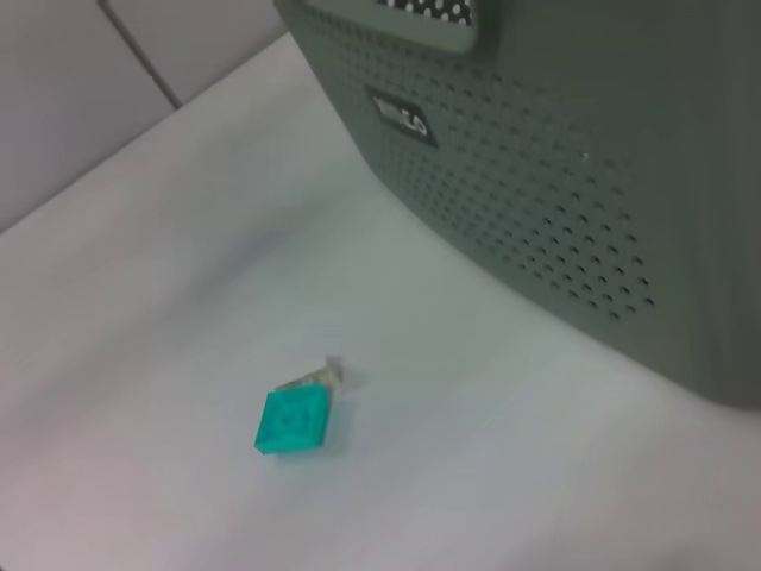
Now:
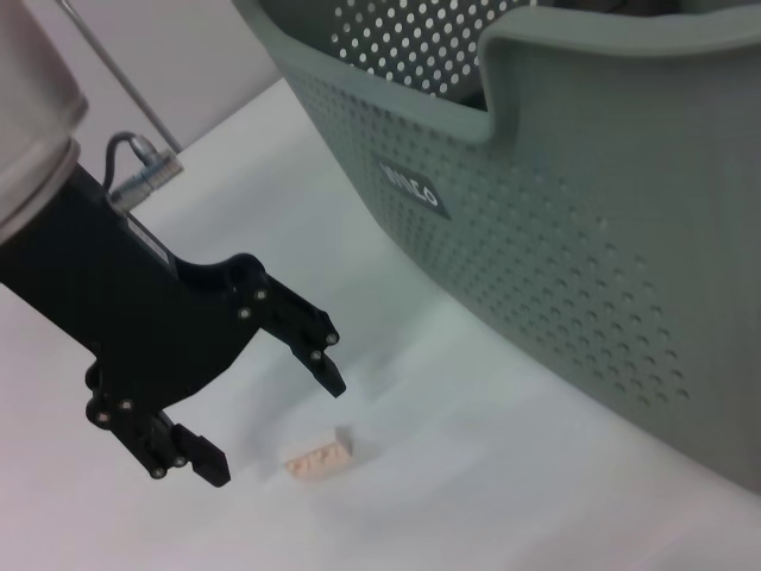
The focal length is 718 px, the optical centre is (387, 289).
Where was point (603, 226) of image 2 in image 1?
[576, 133]
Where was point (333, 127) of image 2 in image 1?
[329, 66]
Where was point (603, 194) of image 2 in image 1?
[576, 99]
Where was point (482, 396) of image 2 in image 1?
[466, 326]
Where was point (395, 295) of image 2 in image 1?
[386, 236]
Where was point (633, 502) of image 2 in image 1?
[603, 415]
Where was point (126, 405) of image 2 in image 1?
moved
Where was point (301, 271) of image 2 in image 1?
[295, 216]
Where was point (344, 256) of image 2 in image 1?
[337, 201]
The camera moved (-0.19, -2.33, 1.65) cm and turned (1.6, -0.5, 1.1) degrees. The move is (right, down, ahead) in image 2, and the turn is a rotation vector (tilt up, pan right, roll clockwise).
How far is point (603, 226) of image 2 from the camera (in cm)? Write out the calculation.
Same point in image 1: (576, 133)
Lens distortion: small
With the camera's turn undone = (576, 133) rotated by (-1.6, 0.5, -1.1) degrees = (579, 150)
Parallax in y = 150 − 226 = -76 px
Pixels from centre = 150 − 289 = -139 px
Depth = (focal length × move down − pixels from centre × move ahead) ÷ parallax = (718 × (-2.33) − (-139) × 1.65) ÷ (-76) = (-1672.94 − (-229.35)) ÷ (-76) = -1443.59 ÷ (-76) = 19.0 cm
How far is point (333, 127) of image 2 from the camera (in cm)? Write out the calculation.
Same point in image 1: (329, 66)
Lens distortion: small
With the camera's turn undone = (329, 66) rotated by (-1.6, 0.5, -1.1) degrees = (332, 89)
Parallax in y = 89 − 127 = -38 px
Pixels from centre = 89 − 289 = -200 px
Depth = (focal length × move down − pixels from centre × move ahead) ÷ parallax = (718 × (-2.33) − (-200) × 1.65) ÷ (-38) = (-1672.94 − (-330)) ÷ (-38) = -1342.94 ÷ (-38) = 35.3 cm
